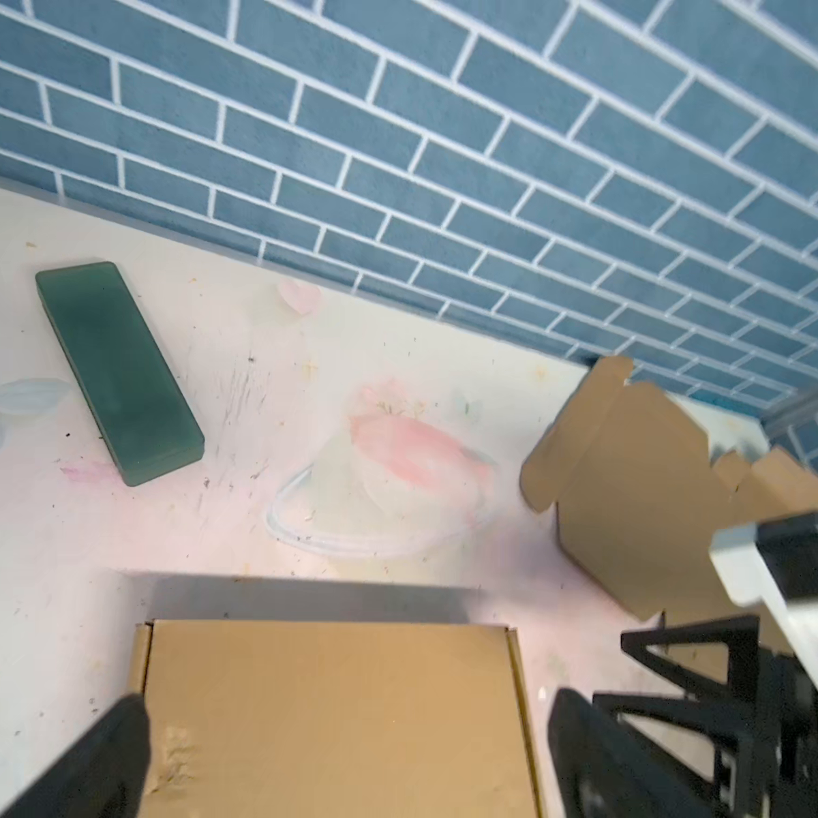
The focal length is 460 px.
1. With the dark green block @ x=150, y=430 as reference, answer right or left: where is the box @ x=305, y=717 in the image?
Right
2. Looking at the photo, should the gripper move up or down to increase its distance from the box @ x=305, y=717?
Up
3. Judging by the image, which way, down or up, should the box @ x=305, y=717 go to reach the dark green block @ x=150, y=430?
Up
